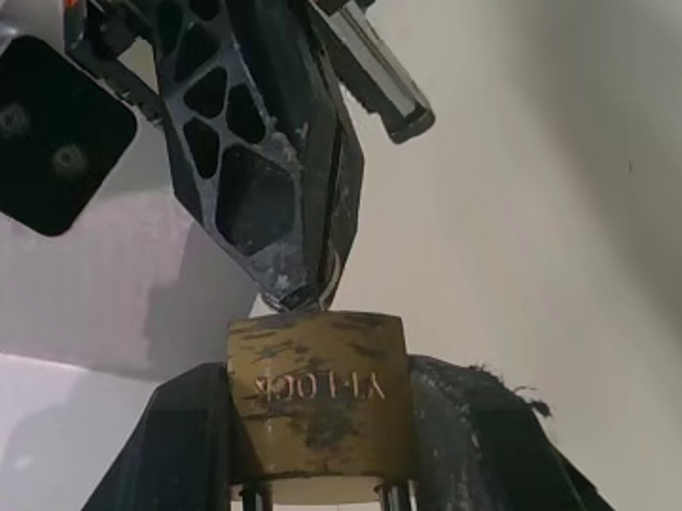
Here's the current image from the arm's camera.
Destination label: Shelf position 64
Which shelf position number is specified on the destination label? Shelf position 64
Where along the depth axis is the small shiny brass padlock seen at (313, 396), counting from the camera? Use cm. around 9.0 centimetres
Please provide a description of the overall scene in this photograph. A worn, brass-coloured padlock body with upside-down lettering is held between two dark gripper fingers at the bottom of the view. Above it, a black tool-like device with a lattice of cut-outs tapers to a point that meets the padlock. The background consists of plain, pale surfaces, with a dark, rounded panel bearing two faint circles at the left.
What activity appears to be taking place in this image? A padlock appears to be held between two gripper fingers while a dark, pointed device meets it.
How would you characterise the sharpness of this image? Somewhat soft and low in detail
